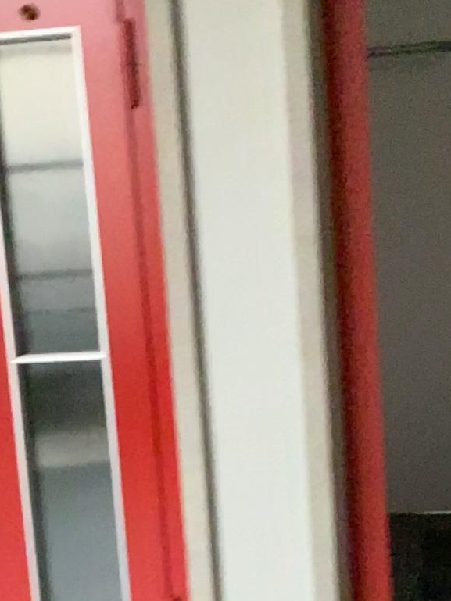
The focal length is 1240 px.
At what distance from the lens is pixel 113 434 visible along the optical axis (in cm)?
345

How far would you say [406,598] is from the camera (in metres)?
4.42

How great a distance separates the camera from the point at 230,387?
3.19 metres

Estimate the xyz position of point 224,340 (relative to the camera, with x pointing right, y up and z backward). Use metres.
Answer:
(0.00, -0.10, -3.18)

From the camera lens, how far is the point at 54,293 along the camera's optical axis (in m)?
3.52

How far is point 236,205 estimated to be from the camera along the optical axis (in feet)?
10.3

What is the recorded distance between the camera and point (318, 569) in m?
3.26

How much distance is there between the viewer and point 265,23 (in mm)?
3092

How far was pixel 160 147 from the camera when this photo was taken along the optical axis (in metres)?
3.18

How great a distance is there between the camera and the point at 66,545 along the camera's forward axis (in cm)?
365
